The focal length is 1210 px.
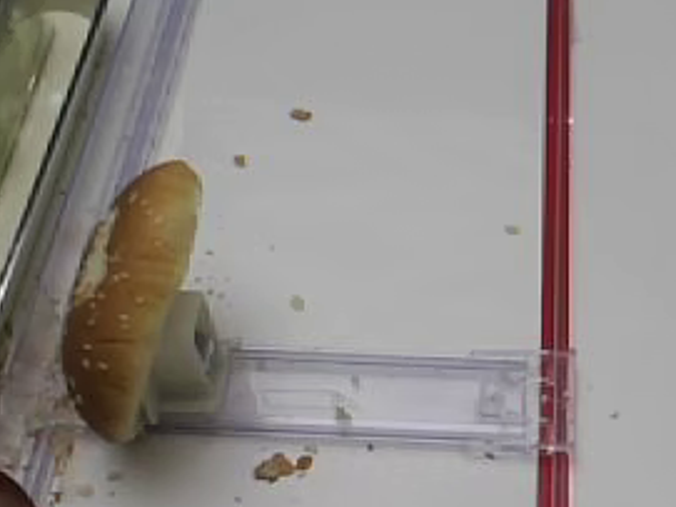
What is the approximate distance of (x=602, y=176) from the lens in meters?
0.465

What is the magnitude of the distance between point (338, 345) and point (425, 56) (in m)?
0.154

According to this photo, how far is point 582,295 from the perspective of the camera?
428 millimetres

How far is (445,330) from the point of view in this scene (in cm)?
42.3

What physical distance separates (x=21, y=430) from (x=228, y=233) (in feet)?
0.341

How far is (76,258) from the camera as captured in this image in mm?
459

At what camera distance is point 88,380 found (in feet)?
1.148

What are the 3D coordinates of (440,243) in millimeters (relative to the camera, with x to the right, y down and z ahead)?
(38, -4, 449)

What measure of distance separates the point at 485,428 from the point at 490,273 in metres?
0.067

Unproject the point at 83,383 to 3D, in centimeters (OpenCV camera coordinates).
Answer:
(-7.1, 3.7, 35.2)

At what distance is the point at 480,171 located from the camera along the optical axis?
1.550 ft

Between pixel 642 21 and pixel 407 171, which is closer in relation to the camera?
pixel 407 171

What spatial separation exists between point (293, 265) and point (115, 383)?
116 millimetres

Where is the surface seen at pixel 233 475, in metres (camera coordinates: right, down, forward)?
(-0.033, 0.071, 0.393)

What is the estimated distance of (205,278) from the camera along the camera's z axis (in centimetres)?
44.8

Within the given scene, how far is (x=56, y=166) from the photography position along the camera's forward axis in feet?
1.547

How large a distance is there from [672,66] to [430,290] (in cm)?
15.5

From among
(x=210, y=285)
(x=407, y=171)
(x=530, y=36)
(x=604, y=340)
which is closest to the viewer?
(x=604, y=340)

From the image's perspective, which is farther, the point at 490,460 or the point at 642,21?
the point at 642,21

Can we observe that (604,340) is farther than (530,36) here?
No

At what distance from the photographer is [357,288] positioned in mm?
439

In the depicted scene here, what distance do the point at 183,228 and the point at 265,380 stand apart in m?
0.082

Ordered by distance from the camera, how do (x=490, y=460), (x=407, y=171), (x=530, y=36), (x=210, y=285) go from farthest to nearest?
(x=530, y=36), (x=407, y=171), (x=210, y=285), (x=490, y=460)
